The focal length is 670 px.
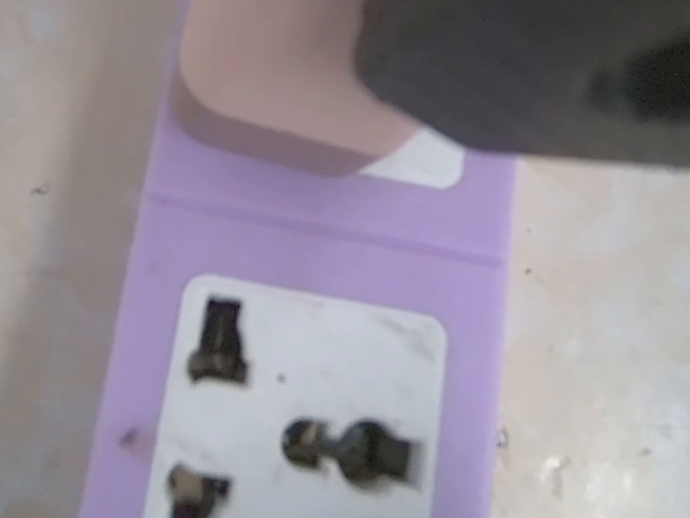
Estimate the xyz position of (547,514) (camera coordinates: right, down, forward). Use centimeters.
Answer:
(3.0, 3.6, 11.8)

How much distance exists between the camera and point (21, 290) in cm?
9.9

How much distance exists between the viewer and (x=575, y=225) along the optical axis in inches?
4.91

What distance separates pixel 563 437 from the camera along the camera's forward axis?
0.394ft

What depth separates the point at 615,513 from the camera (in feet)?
0.397

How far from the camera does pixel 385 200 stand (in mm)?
79

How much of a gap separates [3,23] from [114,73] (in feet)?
0.067

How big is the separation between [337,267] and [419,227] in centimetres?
1.1

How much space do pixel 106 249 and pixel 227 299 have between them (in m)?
0.039

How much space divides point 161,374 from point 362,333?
0.072 ft

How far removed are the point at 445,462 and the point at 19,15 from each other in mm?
90

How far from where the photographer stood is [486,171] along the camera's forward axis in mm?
82

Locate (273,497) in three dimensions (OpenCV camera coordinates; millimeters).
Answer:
(-8, 22, 73)

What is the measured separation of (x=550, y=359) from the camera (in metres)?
0.121

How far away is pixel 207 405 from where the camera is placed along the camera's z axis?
72 millimetres

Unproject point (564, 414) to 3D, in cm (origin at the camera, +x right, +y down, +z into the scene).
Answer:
(3.4, 2.2, 12.1)

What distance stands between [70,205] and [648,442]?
0.100m

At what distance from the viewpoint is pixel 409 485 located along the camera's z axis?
3.00 inches
